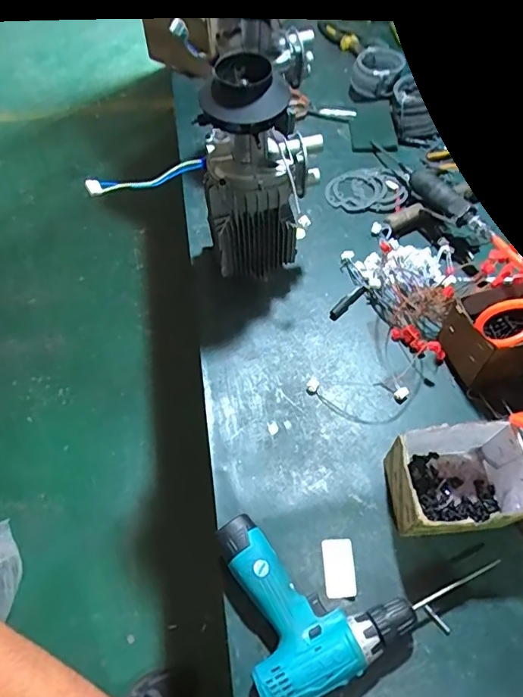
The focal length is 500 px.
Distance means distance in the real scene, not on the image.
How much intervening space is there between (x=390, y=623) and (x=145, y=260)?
1.54 m

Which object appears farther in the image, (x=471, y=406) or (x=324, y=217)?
(x=324, y=217)

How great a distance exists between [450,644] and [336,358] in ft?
1.29

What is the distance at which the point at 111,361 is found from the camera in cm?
153.9

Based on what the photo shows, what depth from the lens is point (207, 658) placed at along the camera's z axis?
1133 millimetres

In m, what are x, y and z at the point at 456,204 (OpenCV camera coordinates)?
(0.315, -0.232, 0.802)

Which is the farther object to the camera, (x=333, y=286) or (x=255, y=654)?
(x=333, y=286)

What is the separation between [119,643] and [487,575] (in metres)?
0.93

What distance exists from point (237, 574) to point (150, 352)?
3.620ft

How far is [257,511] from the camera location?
2.109ft

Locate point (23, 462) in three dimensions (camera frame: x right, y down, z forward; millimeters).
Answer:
(-675, 324, 1412)

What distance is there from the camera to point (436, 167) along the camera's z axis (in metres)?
0.97

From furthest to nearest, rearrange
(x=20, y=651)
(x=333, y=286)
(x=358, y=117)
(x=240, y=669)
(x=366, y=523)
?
1. (x=358, y=117)
2. (x=333, y=286)
3. (x=366, y=523)
4. (x=240, y=669)
5. (x=20, y=651)

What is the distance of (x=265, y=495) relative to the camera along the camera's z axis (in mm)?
656

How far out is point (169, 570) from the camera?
1.25m

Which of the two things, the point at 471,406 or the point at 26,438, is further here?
the point at 26,438

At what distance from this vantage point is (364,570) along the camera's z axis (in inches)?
23.98

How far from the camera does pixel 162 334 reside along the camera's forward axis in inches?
63.67

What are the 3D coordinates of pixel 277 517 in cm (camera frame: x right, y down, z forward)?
(2.1, 21.7, 63.9)

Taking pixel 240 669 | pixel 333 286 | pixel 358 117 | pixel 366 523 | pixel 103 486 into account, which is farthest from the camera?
pixel 103 486

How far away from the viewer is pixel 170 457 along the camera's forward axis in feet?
4.60

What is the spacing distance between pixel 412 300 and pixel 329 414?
22.8 centimetres

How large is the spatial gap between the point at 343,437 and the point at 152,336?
106.6 cm
